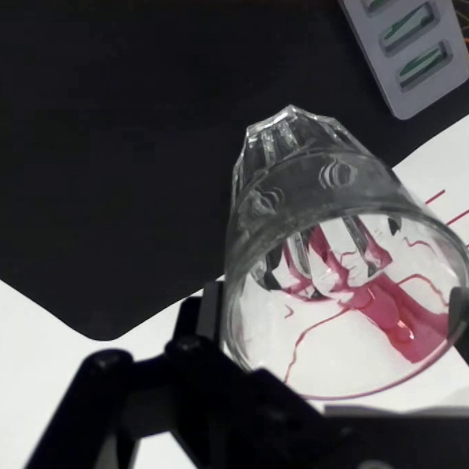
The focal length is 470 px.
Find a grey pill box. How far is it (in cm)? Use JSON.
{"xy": [406, 29], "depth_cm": 25.1}
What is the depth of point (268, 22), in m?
0.247
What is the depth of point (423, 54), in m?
0.260
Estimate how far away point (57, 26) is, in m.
0.235
